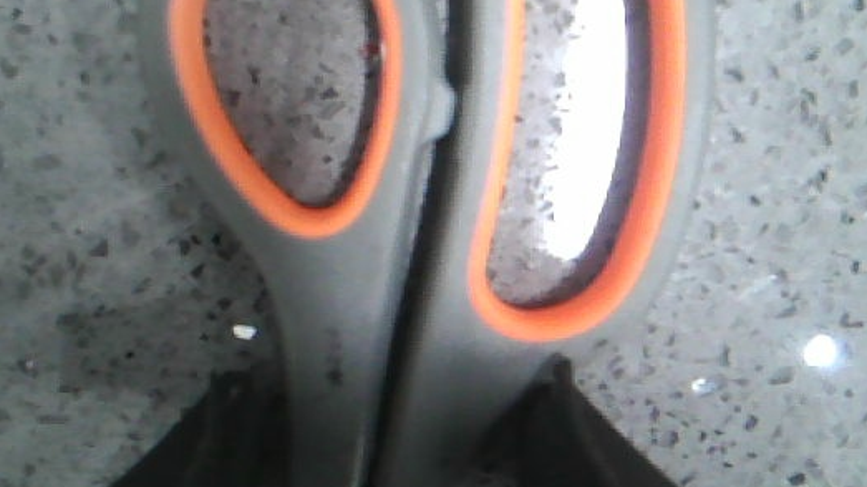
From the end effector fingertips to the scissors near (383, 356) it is 11mm.
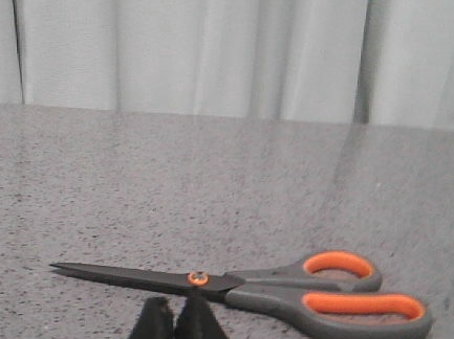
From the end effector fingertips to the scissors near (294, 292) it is 167mm.
